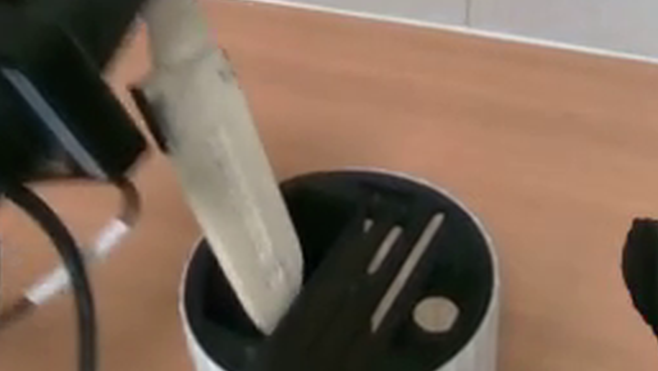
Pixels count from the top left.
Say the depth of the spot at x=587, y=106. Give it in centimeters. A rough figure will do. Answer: I'd estimate 77 centimeters.
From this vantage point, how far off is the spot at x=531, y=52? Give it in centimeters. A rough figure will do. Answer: Roughly 84 centimeters from the viewpoint.
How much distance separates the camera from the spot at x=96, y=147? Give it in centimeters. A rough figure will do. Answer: That's 25 centimeters.
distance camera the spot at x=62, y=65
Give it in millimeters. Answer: I'd estimate 243 millimeters.
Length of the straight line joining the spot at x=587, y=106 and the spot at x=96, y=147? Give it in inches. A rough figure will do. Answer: About 24 inches, straight-line.
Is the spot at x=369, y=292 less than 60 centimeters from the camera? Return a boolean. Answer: True
